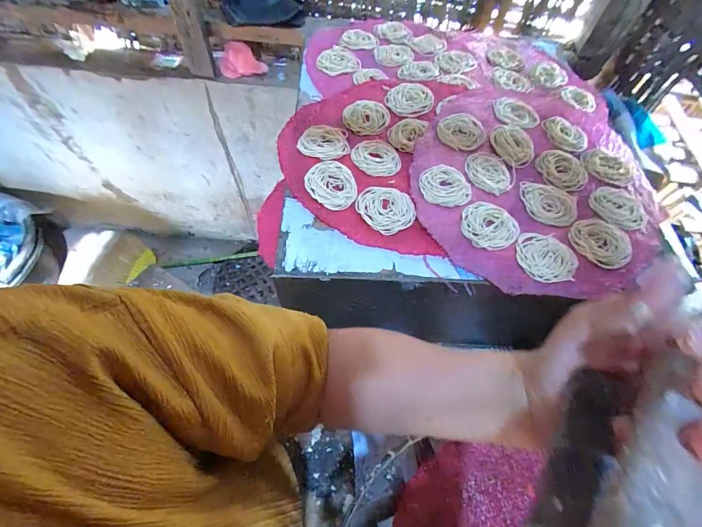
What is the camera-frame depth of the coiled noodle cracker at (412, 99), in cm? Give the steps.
Edges: (385, 99), (434, 99)
True size across the line of sight ≈ 8.1 cm
Apparent size = 434 - 385 = 49 px
Focal length ≈ 340 px
Distance from the camera = focal length * true size / apparent size = 340 * 8.1 / 49 = 56.2 cm
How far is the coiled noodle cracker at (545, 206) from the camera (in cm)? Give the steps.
Edges: (520, 198), (577, 207)
True size across the line of sight ≈ 8.0 cm
Apparent size = sqrt((577 - 520)^2 + (207 - 198)^2) = 58 px
Distance from the camera = focal length * true size / apparent size = 340 * 8.0 / 58 = 46.9 cm
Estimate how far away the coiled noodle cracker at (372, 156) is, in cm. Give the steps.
Edges: (350, 158), (399, 158)
True size across the line of sight ≈ 7.1 cm
Apparent size = 399 - 350 = 49 px
Distance from the camera = focal length * true size / apparent size = 340 * 7.1 / 49 = 49.3 cm
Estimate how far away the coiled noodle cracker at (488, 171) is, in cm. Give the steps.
Edges: (465, 172), (510, 172)
True size across the line of sight ≈ 6.3 cm
Apparent size = 510 - 465 = 45 px
Distance from the camera = focal length * true size / apparent size = 340 * 6.3 / 45 = 47.6 cm
